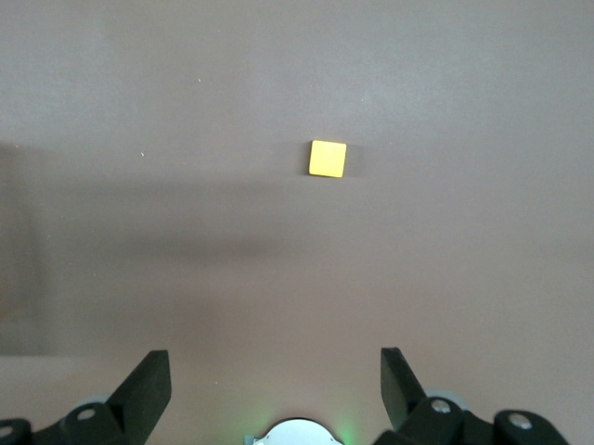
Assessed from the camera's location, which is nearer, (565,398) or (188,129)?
(188,129)

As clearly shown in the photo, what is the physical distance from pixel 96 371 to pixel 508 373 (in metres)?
0.78

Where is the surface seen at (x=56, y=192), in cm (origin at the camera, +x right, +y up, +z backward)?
(-41.1, 5.4, -60.2)

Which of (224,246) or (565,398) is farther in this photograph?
(565,398)

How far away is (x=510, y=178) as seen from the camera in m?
0.58

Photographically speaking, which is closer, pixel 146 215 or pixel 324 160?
pixel 324 160

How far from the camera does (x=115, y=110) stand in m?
0.57

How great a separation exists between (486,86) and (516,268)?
307 mm

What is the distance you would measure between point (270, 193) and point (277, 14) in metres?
0.27

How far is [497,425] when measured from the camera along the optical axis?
9.7 cm

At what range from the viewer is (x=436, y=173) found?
1.897ft

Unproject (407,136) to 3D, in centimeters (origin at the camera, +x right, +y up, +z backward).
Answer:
(17.1, 13.8, -56.5)

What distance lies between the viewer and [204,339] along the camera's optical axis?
663 mm

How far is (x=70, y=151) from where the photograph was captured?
23.03 inches

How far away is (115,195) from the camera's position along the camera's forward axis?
1.973 ft

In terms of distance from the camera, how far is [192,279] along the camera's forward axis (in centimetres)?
63.5

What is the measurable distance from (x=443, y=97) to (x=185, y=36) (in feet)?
1.32
